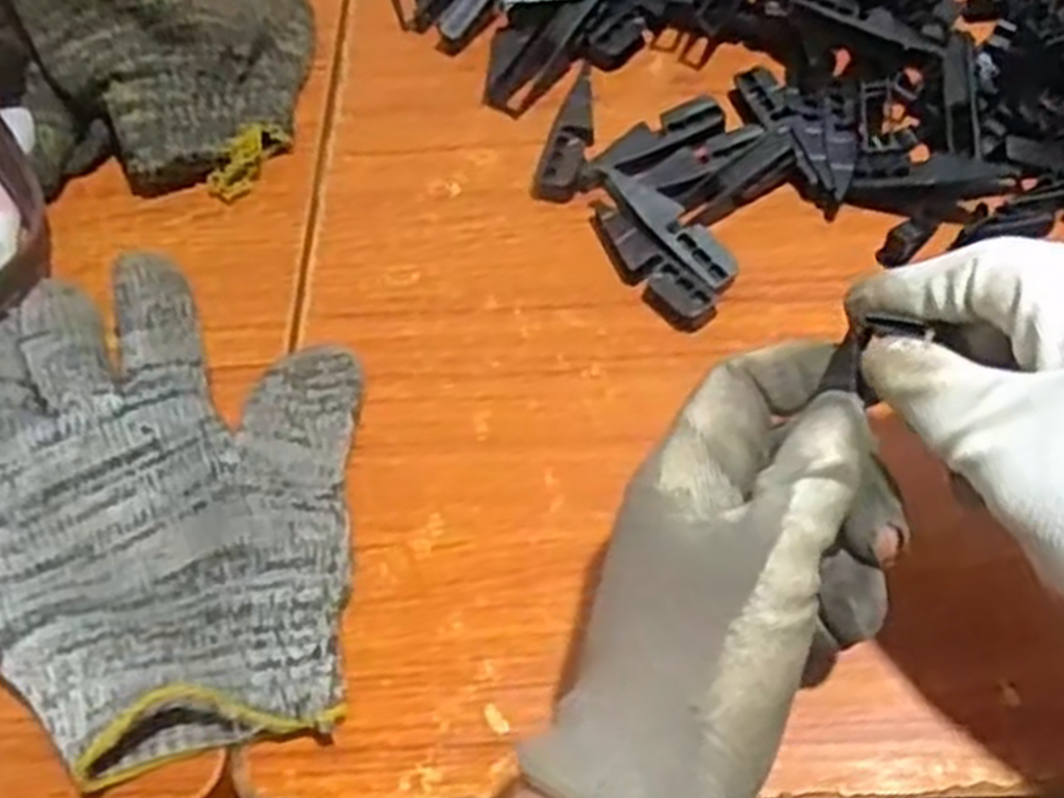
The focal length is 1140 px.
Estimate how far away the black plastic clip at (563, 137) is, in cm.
47.2
